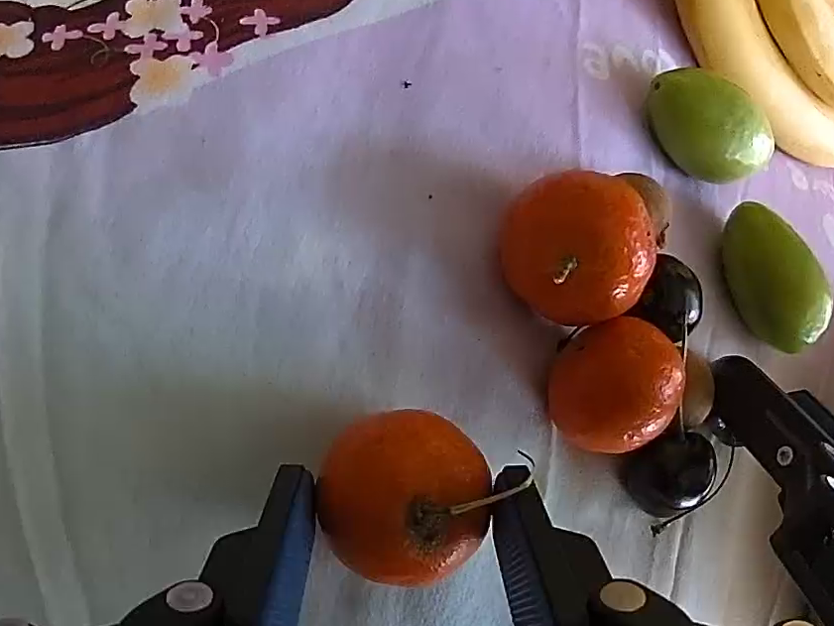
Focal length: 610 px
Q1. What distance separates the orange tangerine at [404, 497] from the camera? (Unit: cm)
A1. The depth is 10.9 cm.

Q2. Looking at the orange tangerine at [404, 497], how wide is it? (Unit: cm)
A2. Just about 3.3 cm.

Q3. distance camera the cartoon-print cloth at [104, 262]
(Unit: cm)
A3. It's 12.6 cm away.

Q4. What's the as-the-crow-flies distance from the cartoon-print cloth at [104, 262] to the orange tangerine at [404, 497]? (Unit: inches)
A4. About 3.3 in, straight-line.

